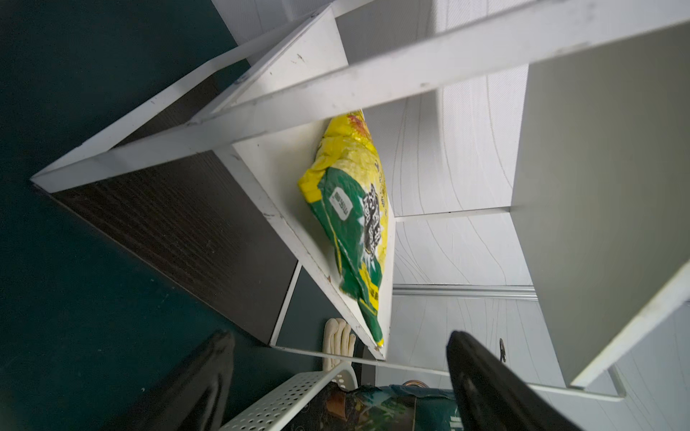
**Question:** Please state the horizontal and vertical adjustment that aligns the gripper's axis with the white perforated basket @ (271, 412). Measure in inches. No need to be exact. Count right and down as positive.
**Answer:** [-3, 8]

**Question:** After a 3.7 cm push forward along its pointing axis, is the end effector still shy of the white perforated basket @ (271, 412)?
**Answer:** Yes.

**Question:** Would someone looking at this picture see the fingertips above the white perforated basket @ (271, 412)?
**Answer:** Yes.

